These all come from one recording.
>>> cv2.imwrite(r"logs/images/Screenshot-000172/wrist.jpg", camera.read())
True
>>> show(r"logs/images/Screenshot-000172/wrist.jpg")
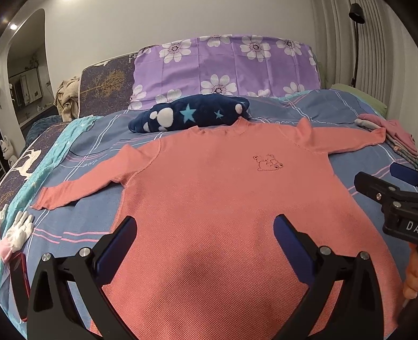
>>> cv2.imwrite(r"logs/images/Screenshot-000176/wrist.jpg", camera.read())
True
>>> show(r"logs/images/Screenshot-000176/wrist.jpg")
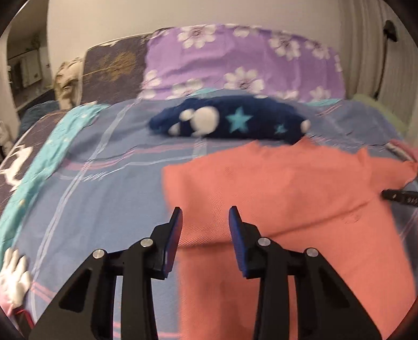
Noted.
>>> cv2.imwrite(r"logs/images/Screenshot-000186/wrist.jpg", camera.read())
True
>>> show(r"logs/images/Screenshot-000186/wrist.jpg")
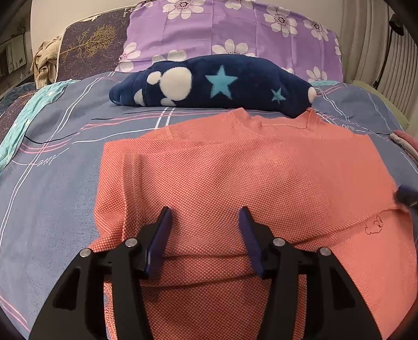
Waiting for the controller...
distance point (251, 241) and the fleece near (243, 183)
2.3 in
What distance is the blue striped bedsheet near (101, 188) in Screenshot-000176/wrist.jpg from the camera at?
10.7 in, roughly.
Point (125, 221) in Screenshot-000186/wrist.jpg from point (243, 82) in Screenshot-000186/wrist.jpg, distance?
I'd say 9.5 in.
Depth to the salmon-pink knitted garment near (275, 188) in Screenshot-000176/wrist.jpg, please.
Its depth is about 9.1 in.
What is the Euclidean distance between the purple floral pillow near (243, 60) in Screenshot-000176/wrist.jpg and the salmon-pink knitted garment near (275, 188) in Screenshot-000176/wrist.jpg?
Around 35.6 in.
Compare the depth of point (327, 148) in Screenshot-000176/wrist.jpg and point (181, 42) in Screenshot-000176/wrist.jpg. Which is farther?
Looks like point (181, 42) in Screenshot-000176/wrist.jpg.
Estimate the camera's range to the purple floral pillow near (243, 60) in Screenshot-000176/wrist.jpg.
Depth: 32.0 in.
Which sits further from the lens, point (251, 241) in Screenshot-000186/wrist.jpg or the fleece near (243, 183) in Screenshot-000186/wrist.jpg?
The fleece near (243, 183) in Screenshot-000186/wrist.jpg, I'd say.
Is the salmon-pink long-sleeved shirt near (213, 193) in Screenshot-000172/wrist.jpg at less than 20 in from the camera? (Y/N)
Y.
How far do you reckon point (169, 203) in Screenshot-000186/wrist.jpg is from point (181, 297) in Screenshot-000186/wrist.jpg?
Roughly 2.7 in in a straight line.
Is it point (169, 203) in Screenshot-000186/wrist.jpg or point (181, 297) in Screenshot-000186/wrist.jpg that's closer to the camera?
The nearer one is point (181, 297) in Screenshot-000186/wrist.jpg.
